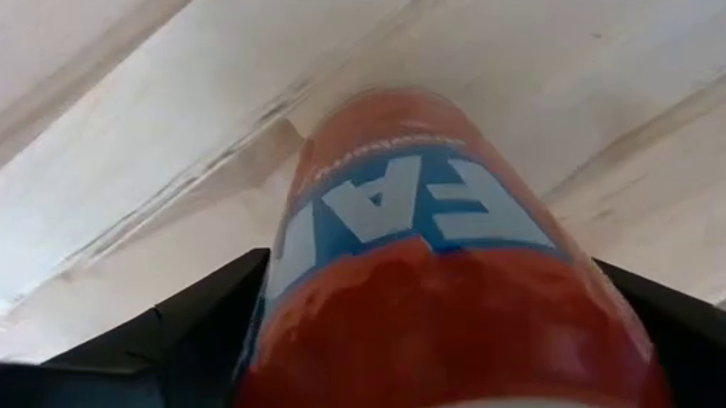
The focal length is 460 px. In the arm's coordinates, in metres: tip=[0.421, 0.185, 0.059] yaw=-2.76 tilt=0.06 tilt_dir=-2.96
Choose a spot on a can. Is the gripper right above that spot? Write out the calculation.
Can: at (452, 333)
Where the gripper would land: (402, 179)
Offset right in the picture ≈ -0.007 m (measured in the arm's xy plane; from this camera angle, the point appears right of the landing spot)
Offset up in the picture ≈ 0.021 m (measured in the arm's xy plane; from this camera angle, the point appears below the landing spot)
Picture right, in the arm's axes = (cos(yaw), sin(yaw)) = (cos(-2.76), sin(-2.76)) = (-0.928, -0.372)
Picture up, in the arm's axes = (-sin(yaw), cos(yaw)) = (0.372, -0.928)
Move = offset right × picture right + offset up × picture up = -0.007 × (-0.928, -0.372) + 0.021 × (0.372, -0.928) = (0.014, -0.017) m
New position = tip + move = (0.421, 0.185) + (0.014, -0.017) = (0.435, 0.168) m
Length of the move = √(0.014² + (-0.017)²) = 0.022 m
Lined up (within 0.02 m)? 0.022 ≥ 0.02, so no
